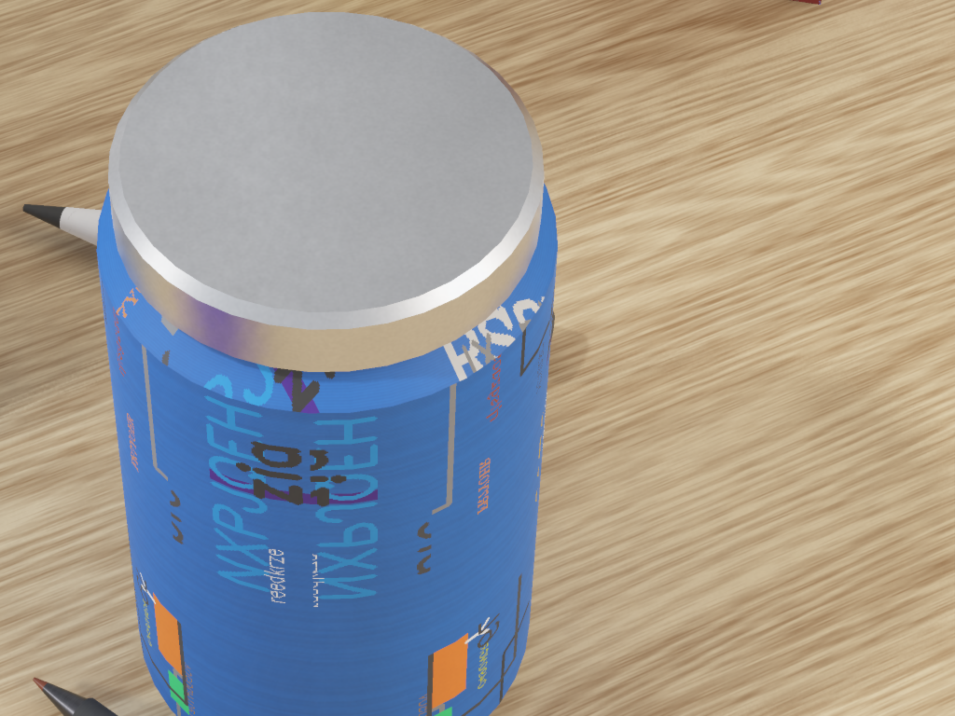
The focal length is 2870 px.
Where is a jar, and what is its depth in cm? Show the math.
Pixel: (329, 368)
Endpoints: (109, 364), (548, 364)
Apparent size = 548 - 109 = 439 px
Real size ≈ 7.9 cm
Distance = focal length · real size / apparent size = 2870 · 7.9 / 439 = 51.6 cm
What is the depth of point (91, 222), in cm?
65.7
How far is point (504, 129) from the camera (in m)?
0.50
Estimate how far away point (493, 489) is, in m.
0.52
